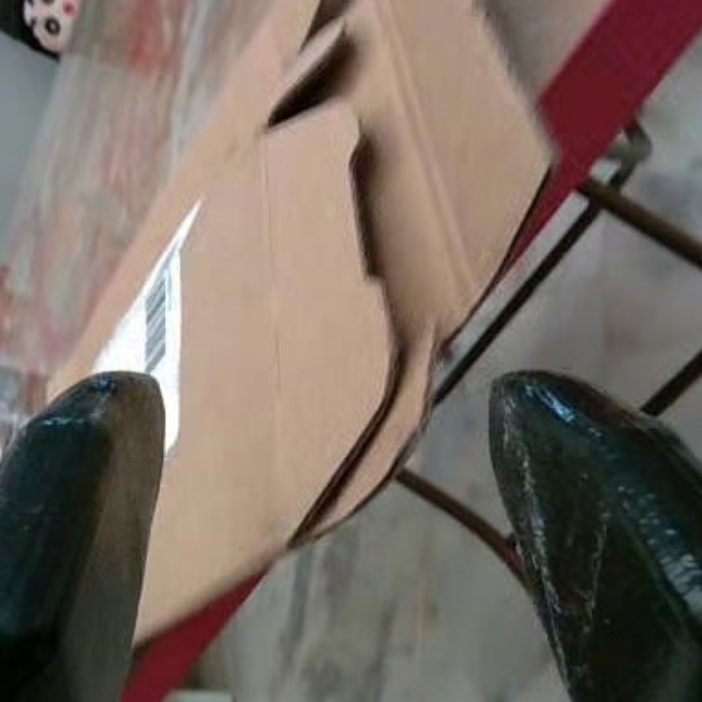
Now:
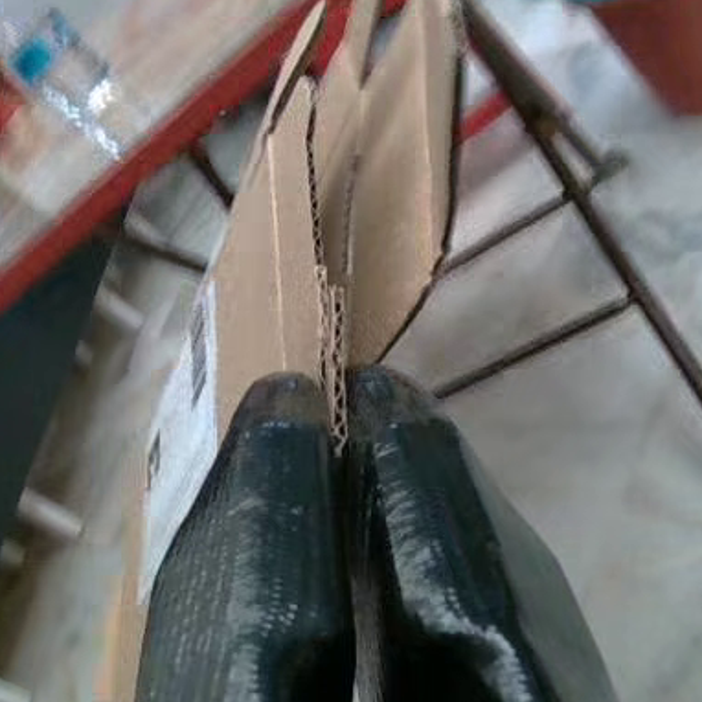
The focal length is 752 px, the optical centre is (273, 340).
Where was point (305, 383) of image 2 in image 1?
on the gripper
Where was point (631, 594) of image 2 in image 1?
out of view
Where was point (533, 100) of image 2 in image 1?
hidden
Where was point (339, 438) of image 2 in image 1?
on the gripper
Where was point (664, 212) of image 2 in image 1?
out of view
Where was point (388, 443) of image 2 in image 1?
on the gripper
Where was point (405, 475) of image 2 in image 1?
on the gripper
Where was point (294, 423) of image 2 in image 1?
on the gripper
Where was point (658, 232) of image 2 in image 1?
out of view
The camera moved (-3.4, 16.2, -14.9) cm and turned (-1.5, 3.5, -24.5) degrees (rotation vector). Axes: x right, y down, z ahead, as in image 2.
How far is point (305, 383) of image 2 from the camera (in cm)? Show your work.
Match in image 1: it moves with the camera, so can't triangulate
Depth ≈ 8.4 cm
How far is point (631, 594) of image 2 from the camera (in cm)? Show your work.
Match in image 1: out of view, so can't triangulate
Depth ≈ 81.9 cm
